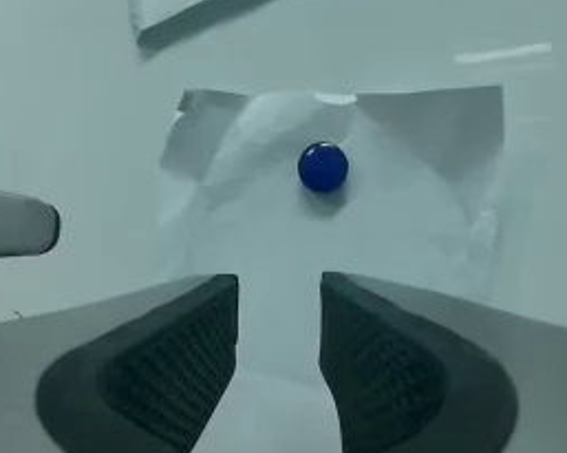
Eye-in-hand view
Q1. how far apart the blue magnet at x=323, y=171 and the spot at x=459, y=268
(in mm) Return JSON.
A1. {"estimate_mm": 93}

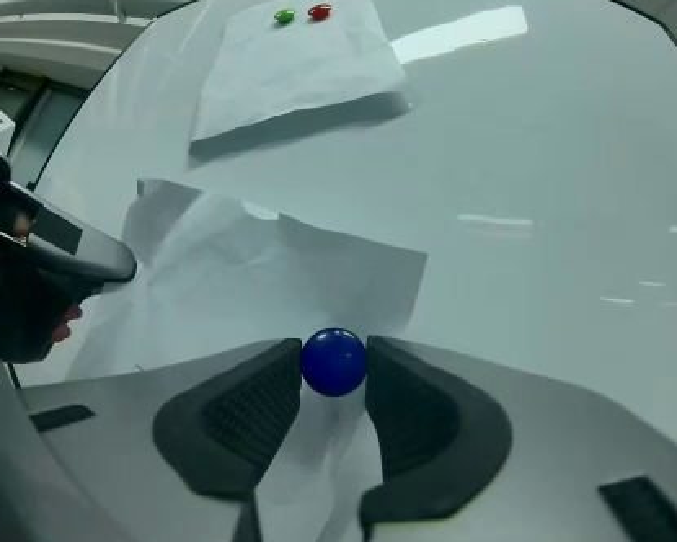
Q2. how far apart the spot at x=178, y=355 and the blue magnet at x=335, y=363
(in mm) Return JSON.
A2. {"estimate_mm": 121}

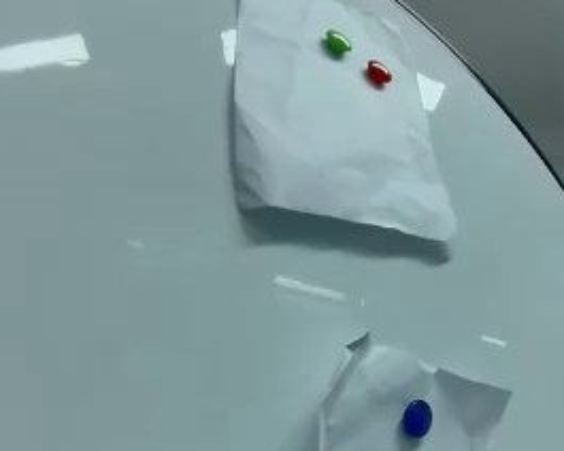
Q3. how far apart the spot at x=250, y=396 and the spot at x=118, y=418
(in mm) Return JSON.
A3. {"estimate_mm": 71}

